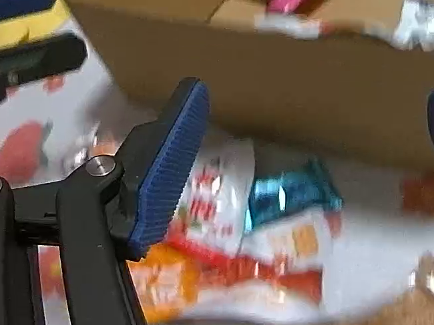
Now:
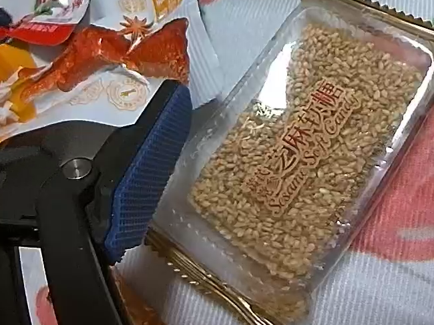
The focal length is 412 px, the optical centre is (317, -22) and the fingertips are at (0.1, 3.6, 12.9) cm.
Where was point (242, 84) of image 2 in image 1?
[355, 310]
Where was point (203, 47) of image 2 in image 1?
[331, 284]
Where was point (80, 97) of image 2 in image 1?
[239, 299]
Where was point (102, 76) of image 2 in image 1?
[256, 289]
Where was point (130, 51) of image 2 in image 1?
[279, 276]
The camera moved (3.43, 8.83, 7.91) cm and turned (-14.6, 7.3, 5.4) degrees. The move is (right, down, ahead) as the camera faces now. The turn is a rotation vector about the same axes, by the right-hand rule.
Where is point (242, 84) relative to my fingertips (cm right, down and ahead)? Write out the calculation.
In image 1: (355, 310)
Lens distortion: too large to triangulate
Estimated depth: about 11.7 cm
Right of the camera = (x - centre x) * depth / focal length = (242 - 317) * 11.7 / 412 = -2.1 cm
Down from the camera = (y - centre y) * depth / focal length = (84 - (-22)) * 11.7 / 412 = 3.0 cm
From the fingertips = (right, down, depth) - fingertips = (-2.1, 3.0, 11.7) - (0.1, 3.6, 12.9) = (-2.2, -0.6, -1.2) cm
Would closing now pinch that exact spot? maybe
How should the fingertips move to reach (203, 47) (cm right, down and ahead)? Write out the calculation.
In image 1: (331, 284)
Lens distortion: too large to triangulate
Estimated depth: about 13.0 cm
Right of the camera: about -3.7 cm
Down from the camera: about 2.3 cm
From the fingertips = (right, down, depth) - fingertips = (-3.7, 2.3, 13.0) - (0.1, 3.6, 12.9) = (-3.8, -1.3, 0.1) cm
Would closing now pinch that exact spot? maybe
